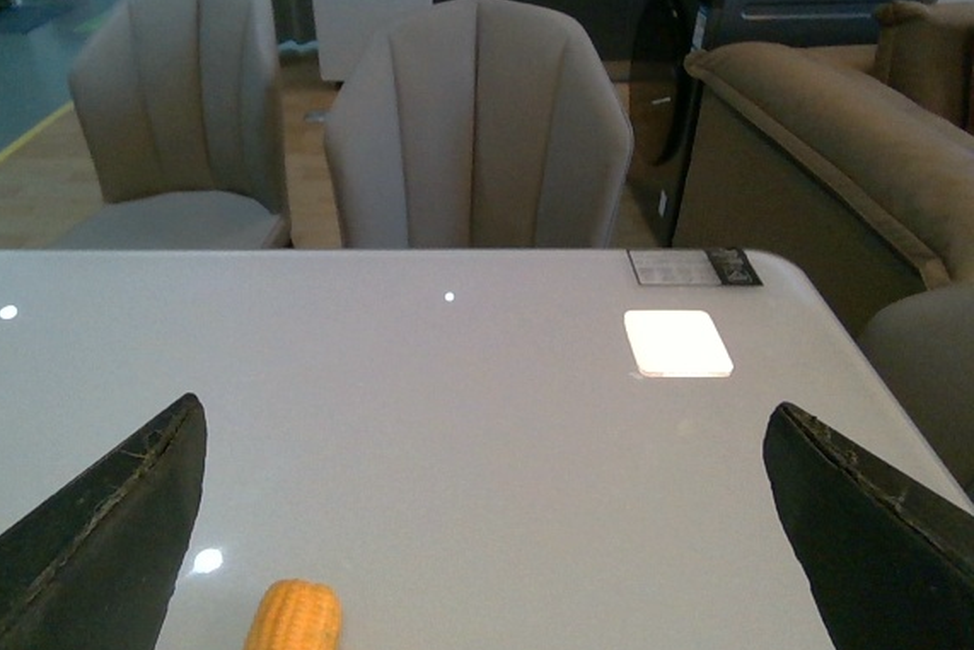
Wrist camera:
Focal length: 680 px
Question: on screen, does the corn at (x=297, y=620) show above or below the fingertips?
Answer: The corn at (x=297, y=620) appears below the fingertips in the image.

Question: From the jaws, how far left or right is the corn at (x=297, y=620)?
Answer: I'd say 8.0 centimetres to the left.

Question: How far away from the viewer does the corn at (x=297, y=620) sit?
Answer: Close to 37.1 centimetres.

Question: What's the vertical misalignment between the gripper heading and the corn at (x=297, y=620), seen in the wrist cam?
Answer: Roughly 28.3 centimetres down.

